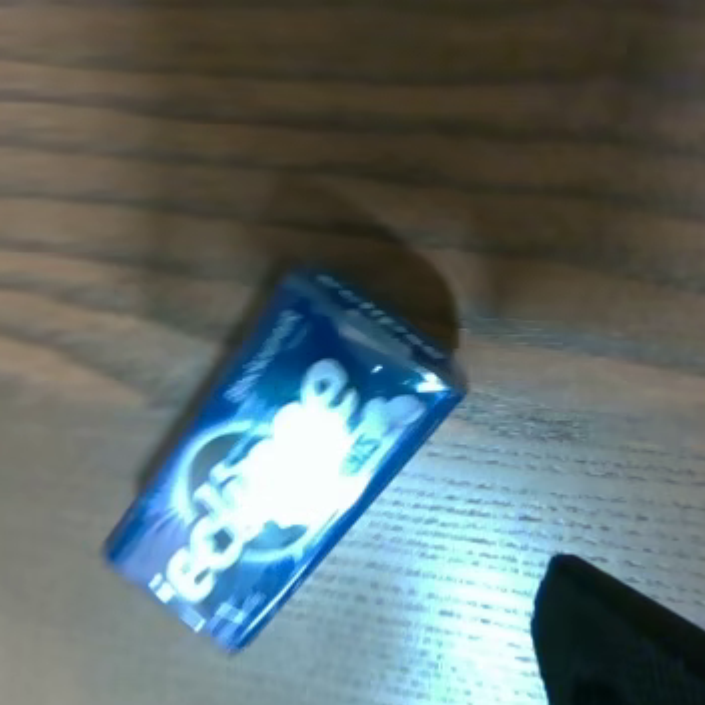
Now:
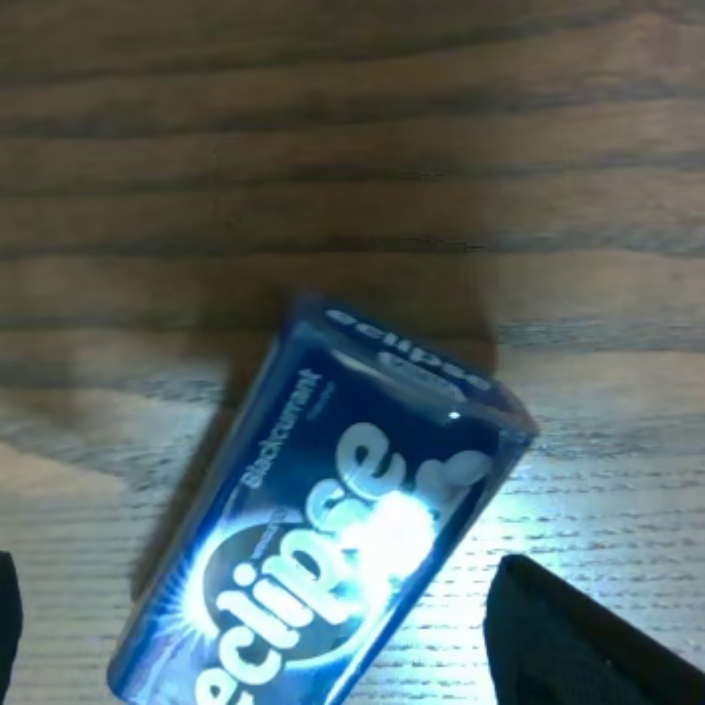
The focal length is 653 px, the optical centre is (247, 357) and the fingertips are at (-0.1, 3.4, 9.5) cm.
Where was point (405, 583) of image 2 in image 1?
[346, 502]
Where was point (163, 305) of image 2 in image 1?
[197, 259]
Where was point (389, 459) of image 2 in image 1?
[345, 393]
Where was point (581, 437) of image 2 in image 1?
[520, 419]
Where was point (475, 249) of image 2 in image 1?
[450, 247]
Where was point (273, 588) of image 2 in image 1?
[241, 488]
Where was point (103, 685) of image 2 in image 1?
[100, 555]
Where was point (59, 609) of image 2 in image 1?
[79, 495]
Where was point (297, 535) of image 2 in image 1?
[264, 446]
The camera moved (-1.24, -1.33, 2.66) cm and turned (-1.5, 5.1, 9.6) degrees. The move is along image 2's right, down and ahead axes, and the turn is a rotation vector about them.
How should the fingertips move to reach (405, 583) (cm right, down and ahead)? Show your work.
Match in image 1: (346, 502)
Lens distortion: small
Without the rotation = (346, 502) rotated by (1.5, -5.1, -9.6) degrees = (308, 469)
Disparity in y = 469 - 583 = -114 px
Pixels from centre = 469 - 357 = 112 px
Depth = (focal length · move down - pixels from centre · move ahead) / disparity = (653 · (-1.33) - 112 · 2.66) / (-114) = (-868.49 - 297.92) / (-114) = -1166.41 / (-114) = 10.2 cm
Right of the camera = (x - centre x) · depth / focal length = (405 - 247) · 10.2 / 653 = 2.5 cm
Down from the camera = (y - centre y) · depth / focal length = (583 - 357) · 10.2 / 653 = 3.5 cm
Offset = (right, down, depth) - fingertips = (2.5, 3.5, 10.2) - (-0.1, 3.4, 9.5) = (2.6, 0.1, 0.7) cm
Between the fingers? maybe
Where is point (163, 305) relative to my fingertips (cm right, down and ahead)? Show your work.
Match in image 1: (197, 259)
Lens distortion: small
Without the rotation = (197, 259) rotated by (1.5, -5.1, -9.6) degrees = (120, 255)
Disparity in y = 255 - 305 = -50 px
Pixels from centre = 255 - 357 = -102 px
Depth = (focal length · move down - pixels from centre · move ahead) / disparity = (653 · (-1.33) - (-102) · 2.66) / (-50) = (-868.49 - (-271.32)) / (-50) = -597.17 / (-50) = 11.9 cm
Right of the camera = (x - centre x) · depth / focal length = (163 - 247) · 11.9 / 653 = -1.5 cm
Down from the camera = (y - centre y) · depth / focal length = (305 - 357) · 11.9 / 653 = -0.9 cm
Offset = (right, down, depth) - fingertips = (-1.5, -0.9, 11.9) - (-0.1, 3.4, 9.5) = (-1.4, -4.3, 2.4) cm
Between the fingers? no
